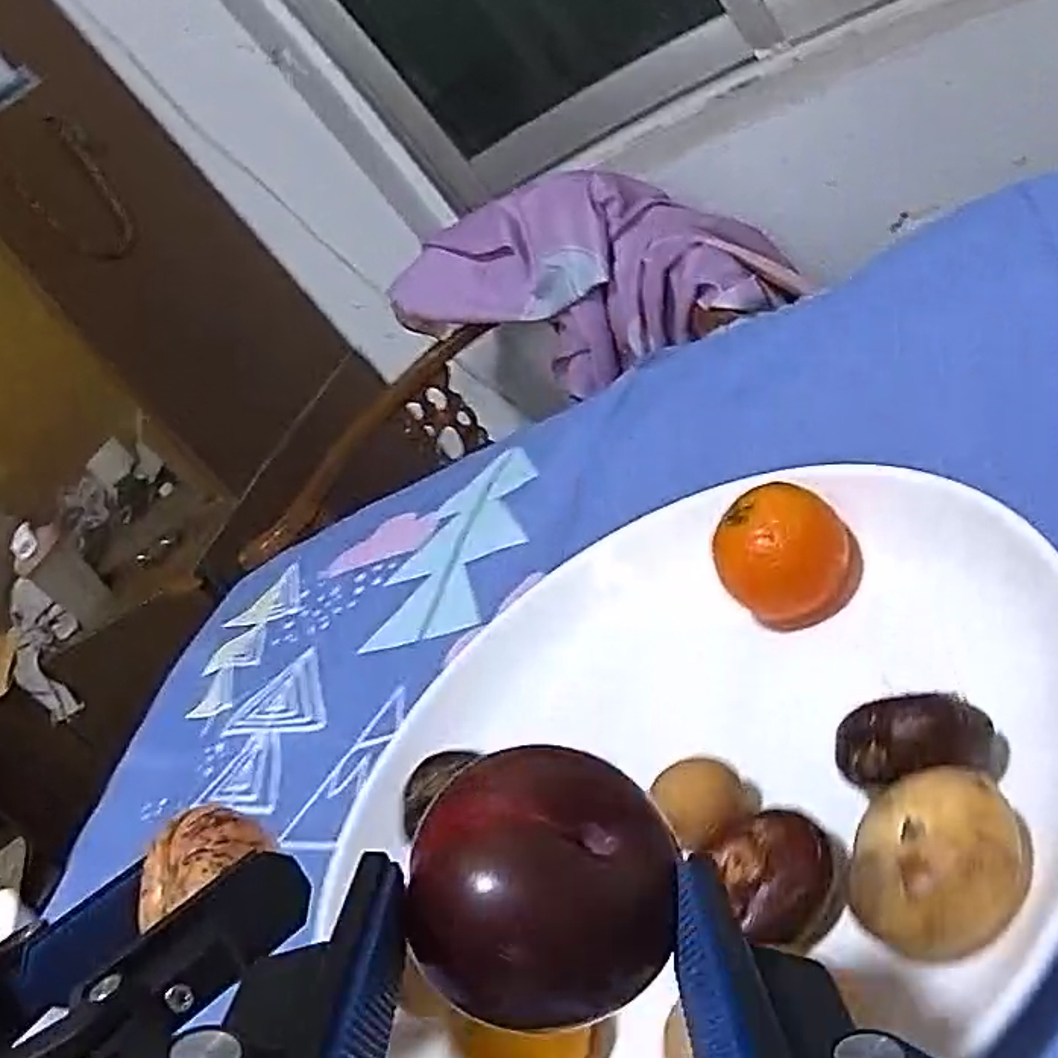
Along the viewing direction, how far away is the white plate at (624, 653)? 35.0 cm.
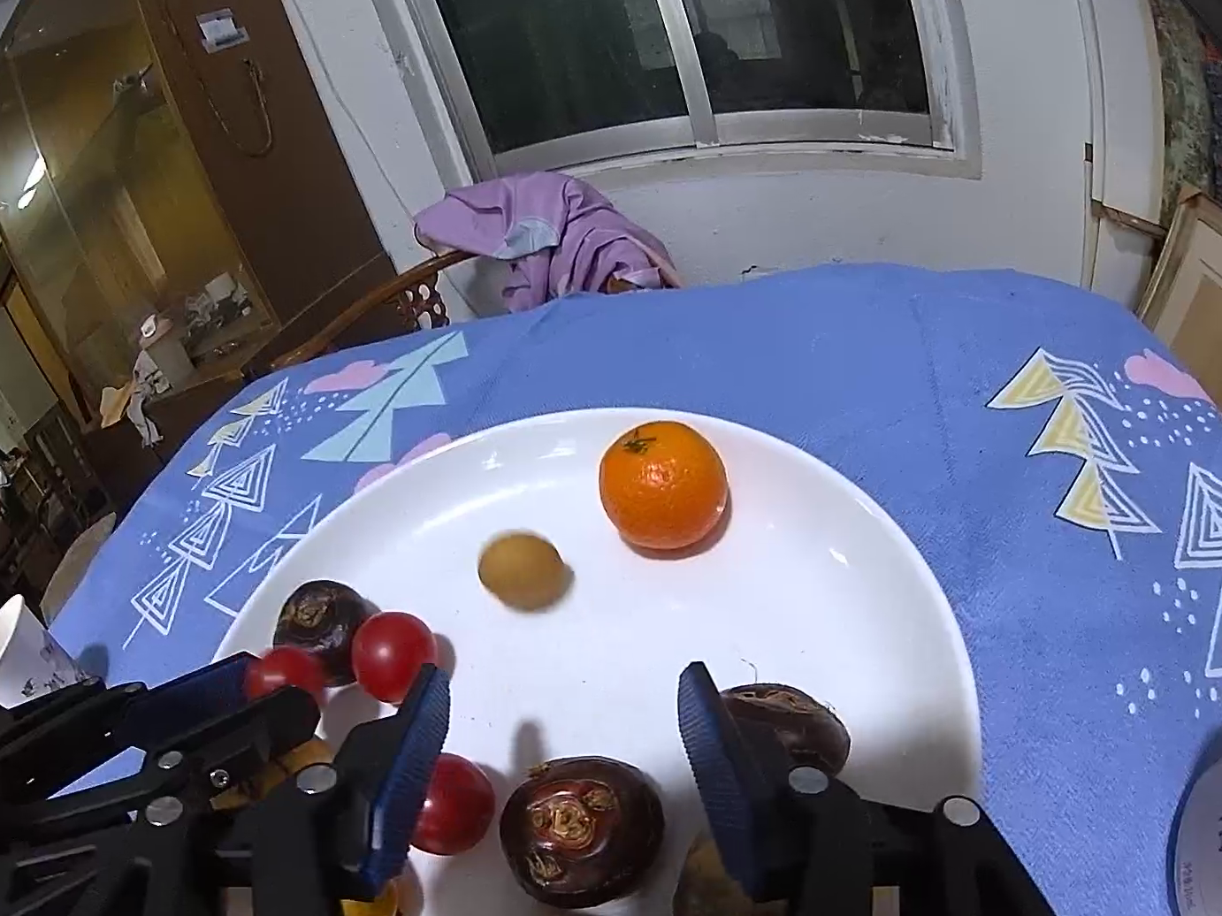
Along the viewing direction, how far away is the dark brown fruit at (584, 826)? 11.8 cm.
